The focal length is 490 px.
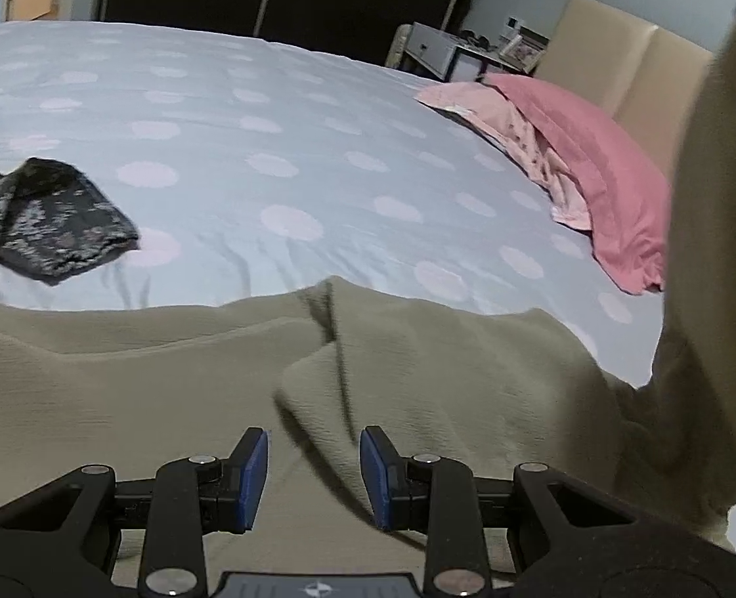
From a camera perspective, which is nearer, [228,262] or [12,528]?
[12,528]

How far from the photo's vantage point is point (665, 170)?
3.755 ft

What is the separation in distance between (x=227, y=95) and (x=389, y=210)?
0.419m

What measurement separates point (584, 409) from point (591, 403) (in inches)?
0.40

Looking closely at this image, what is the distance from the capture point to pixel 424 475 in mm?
101

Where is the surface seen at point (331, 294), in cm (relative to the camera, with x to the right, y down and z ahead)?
(-2.8, -0.4, 38.1)

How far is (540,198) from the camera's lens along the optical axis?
3.129 ft

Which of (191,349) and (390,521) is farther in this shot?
(191,349)

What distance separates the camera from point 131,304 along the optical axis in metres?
0.363

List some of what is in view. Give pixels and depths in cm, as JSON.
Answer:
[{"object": "beige fleece garment", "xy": [52, 396], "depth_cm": 23.9}, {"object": "bed", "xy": [249, 134], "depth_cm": 70.9}, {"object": "nightstand", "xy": [444, 48], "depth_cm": 169.3}]

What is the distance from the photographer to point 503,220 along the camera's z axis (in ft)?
2.542

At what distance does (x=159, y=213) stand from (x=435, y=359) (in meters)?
0.323

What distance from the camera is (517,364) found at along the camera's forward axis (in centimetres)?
38.6

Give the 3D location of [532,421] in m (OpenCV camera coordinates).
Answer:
(0.130, 0.093, 0.358)

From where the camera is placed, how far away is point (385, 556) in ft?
0.859

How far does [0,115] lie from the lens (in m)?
0.541

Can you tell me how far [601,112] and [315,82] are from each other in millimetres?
706

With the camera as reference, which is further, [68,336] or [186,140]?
[186,140]
